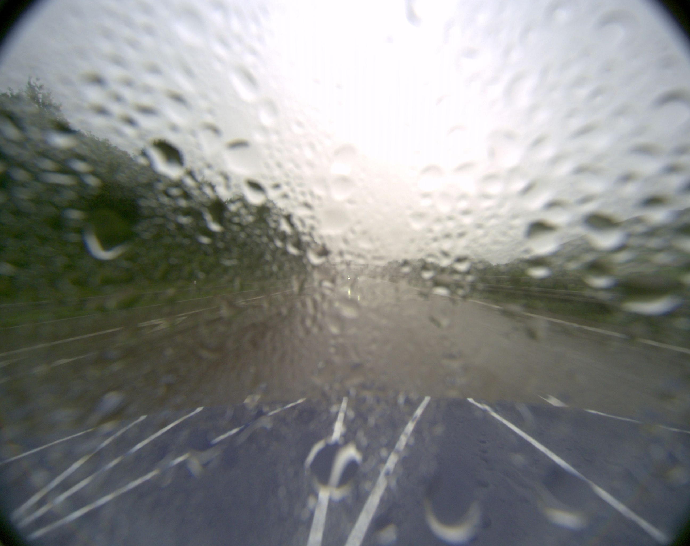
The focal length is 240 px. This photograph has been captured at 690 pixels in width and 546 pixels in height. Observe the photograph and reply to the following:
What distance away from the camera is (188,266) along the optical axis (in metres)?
24.7

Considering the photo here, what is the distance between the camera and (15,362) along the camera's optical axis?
16.9ft

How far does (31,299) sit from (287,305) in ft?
43.9

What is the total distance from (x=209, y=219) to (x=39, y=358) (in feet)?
109

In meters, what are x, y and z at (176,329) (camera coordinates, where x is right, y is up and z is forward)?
(-5.50, -1.75, 7.86)

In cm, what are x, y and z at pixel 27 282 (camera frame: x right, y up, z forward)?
(-1725, -36, 1312)

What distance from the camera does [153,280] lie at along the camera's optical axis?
811 inches

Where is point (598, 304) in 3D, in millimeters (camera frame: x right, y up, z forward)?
(7498, -865, 7202)

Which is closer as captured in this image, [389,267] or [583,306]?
[389,267]

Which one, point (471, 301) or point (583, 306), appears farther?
point (471, 301)

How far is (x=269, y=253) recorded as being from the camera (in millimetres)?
63863

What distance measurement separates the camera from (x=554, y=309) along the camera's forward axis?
8.39 metres

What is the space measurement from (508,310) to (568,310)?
1720mm

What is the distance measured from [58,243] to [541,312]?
27895 millimetres

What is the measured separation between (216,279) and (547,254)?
285ft

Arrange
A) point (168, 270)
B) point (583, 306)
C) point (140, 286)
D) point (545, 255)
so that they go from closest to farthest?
1. point (583, 306)
2. point (140, 286)
3. point (168, 270)
4. point (545, 255)

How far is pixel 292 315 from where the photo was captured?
33.1 ft

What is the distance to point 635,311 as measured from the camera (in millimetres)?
6255

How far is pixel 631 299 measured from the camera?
706cm

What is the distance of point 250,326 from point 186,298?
1292cm

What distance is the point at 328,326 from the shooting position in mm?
7401

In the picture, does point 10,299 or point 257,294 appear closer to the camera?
point 10,299

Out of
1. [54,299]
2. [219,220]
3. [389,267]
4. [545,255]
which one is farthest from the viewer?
[545,255]
